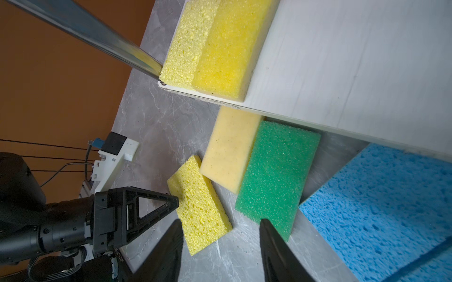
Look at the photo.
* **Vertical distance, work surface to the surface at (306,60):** 6.8cm
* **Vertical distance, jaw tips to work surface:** 13.0cm
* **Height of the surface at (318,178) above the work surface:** 0.0cm
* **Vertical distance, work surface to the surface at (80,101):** 7.8cm
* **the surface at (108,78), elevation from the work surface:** 3.4cm
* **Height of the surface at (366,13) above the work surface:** 6.9cm
